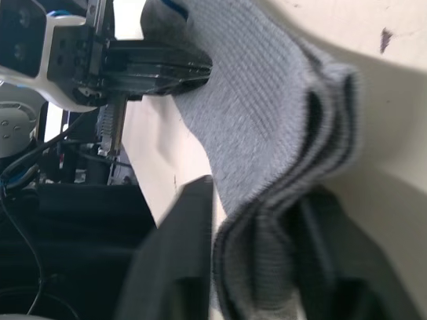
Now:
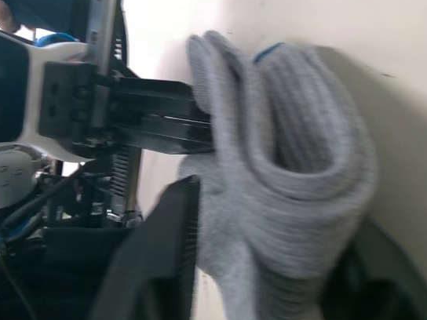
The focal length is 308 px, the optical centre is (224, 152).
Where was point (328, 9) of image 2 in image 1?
out of view
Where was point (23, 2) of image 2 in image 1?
out of view
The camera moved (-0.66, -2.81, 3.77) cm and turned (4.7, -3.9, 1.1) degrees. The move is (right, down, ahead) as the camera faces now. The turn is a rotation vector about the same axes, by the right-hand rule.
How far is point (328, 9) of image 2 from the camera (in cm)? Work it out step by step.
Same point in image 1: out of view, so can't triangulate
Depth by eye ≈ 10.2 cm
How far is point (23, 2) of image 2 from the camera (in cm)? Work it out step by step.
Same point in image 1: out of view, so can't triangulate
Depth by eye ≈ 13.3 cm
